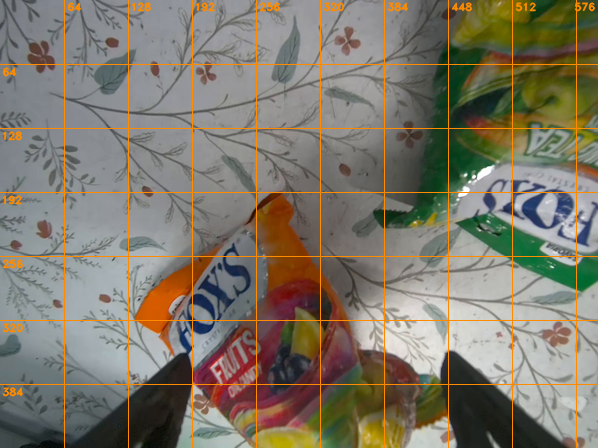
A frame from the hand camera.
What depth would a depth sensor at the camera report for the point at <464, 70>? 10.6cm
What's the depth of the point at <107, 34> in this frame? 16.4cm
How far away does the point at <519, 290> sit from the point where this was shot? 14.5cm
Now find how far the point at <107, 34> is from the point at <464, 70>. 20.5cm
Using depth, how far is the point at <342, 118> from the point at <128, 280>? 17.4cm
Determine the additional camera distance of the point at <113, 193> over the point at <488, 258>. 2.9cm
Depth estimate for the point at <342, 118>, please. 14.9cm
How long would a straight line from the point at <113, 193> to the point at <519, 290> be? 26.5cm
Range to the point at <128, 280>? 18.0cm
